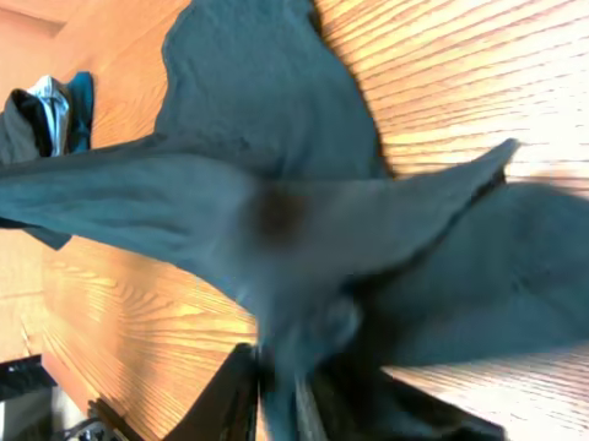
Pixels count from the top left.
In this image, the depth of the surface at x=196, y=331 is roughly 18 inches.
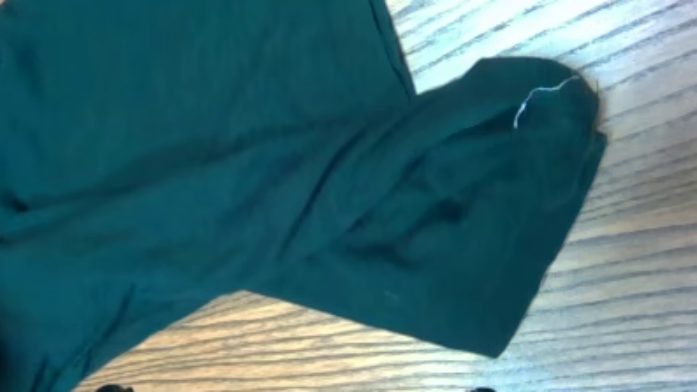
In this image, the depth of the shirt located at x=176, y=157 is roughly 13 inches.
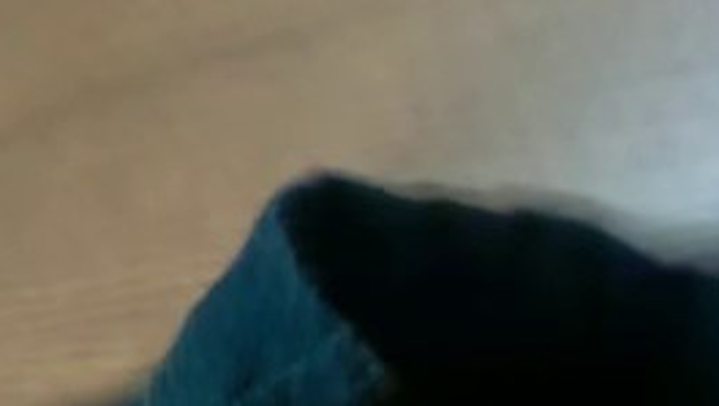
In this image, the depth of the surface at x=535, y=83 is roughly 8 inches.
